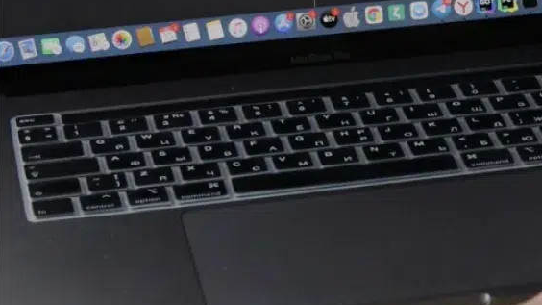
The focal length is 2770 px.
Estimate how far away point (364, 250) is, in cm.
111.2
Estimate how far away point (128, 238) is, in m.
1.122
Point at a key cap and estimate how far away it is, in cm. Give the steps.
Pixel: (350, 175)
Edge pixels: (234, 188), (455, 164)
Size in pixels = sqrt((455 - 234)^2 + (188 - 164)^2) = 222 px
Physical size ≈ 9.4 cm
Distance = focal length * physical size / size in pixels = 2770 * 9.4 / 222 = 117.3 cm
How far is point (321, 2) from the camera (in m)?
1.247
